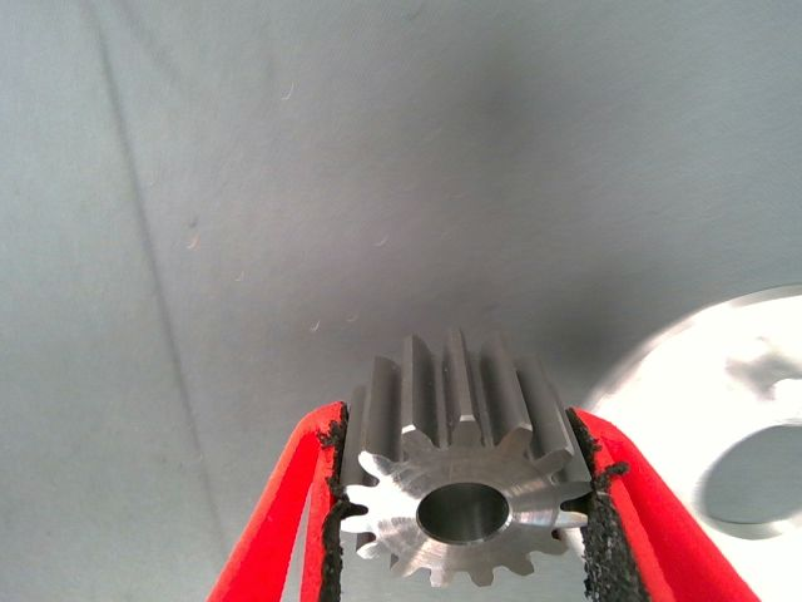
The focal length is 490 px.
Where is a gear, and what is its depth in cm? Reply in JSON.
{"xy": [464, 464], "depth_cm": 7.5}
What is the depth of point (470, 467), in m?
0.07
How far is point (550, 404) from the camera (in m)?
0.08
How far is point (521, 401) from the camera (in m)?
0.08
